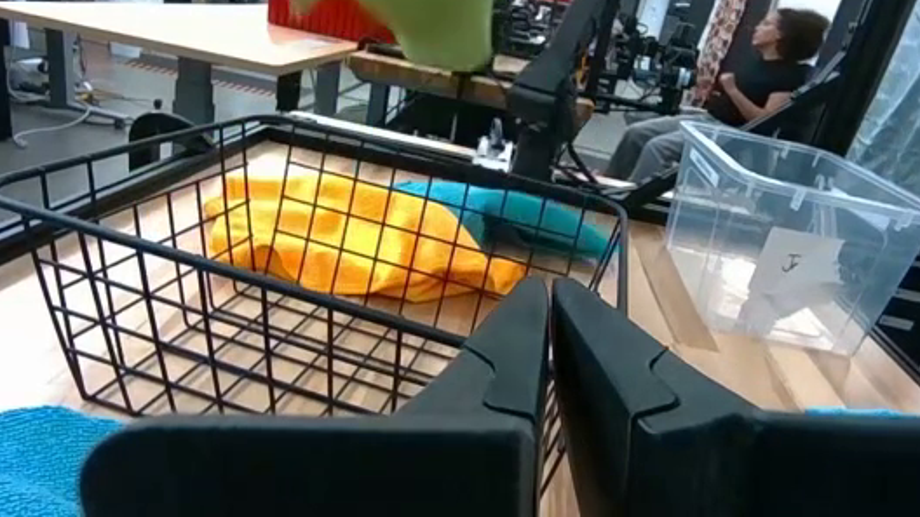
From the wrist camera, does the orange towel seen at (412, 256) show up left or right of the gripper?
left
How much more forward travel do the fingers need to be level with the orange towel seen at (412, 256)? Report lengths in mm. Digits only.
309
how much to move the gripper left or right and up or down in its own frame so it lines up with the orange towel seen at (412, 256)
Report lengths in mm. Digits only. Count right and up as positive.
-82, -132
